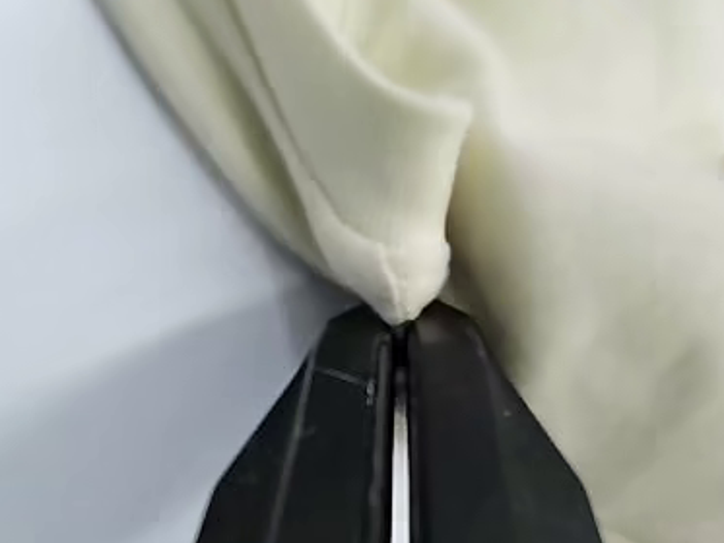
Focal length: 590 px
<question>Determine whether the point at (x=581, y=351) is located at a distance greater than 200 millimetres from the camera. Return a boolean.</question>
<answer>false</answer>
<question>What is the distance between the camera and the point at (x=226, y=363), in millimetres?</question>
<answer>91 millimetres</answer>
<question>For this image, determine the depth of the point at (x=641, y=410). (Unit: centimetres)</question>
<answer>7.9 centimetres</answer>
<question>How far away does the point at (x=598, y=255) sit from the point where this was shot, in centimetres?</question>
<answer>7.9 centimetres</answer>
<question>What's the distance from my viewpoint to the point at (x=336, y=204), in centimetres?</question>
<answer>8.4 centimetres</answer>
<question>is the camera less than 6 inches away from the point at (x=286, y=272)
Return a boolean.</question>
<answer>true</answer>
